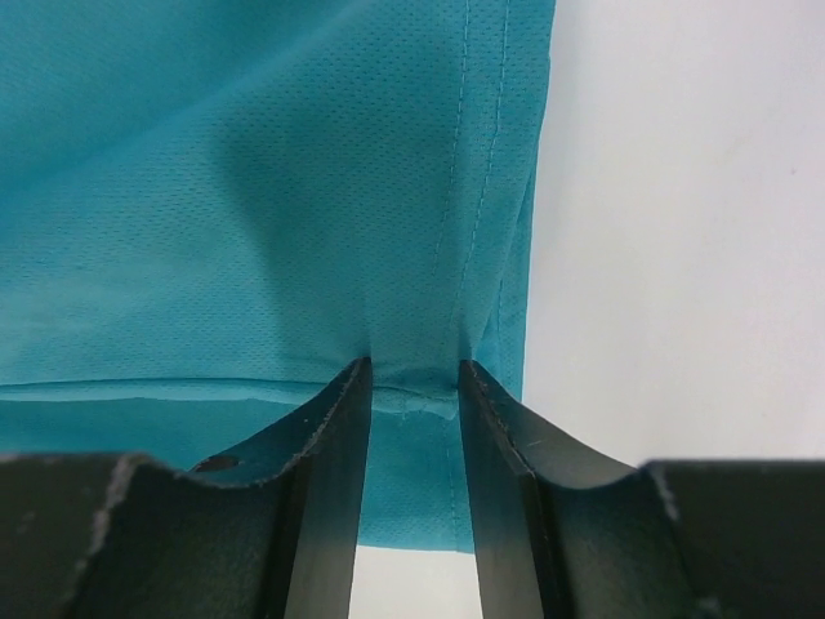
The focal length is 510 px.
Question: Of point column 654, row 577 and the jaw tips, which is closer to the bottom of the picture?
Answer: Point column 654, row 577

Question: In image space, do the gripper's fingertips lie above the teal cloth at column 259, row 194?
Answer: No

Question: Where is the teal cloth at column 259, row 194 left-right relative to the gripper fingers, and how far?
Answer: Left: 38 mm

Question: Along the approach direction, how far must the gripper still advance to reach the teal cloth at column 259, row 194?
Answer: 21 mm

